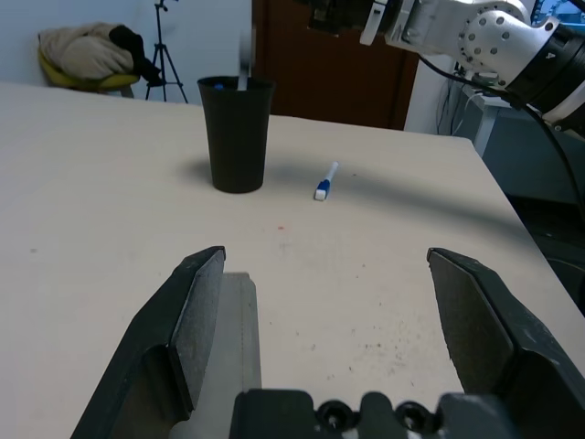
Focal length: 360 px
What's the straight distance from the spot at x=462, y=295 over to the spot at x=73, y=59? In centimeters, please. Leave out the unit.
164.4
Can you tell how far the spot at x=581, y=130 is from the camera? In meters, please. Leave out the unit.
0.291
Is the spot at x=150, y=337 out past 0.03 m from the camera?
Yes.
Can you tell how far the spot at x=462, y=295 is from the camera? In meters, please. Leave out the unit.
0.095
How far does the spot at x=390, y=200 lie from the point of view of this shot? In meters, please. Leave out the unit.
0.410
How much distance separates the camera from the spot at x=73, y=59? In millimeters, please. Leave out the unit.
1343
